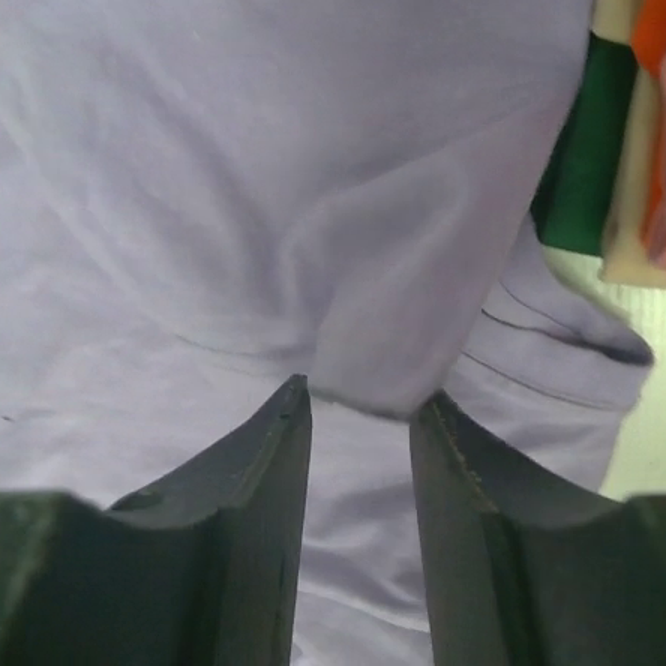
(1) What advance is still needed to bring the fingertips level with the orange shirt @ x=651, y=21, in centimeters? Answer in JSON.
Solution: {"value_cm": 4.9}
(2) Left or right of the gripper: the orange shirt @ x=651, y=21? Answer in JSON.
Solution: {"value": "right"}
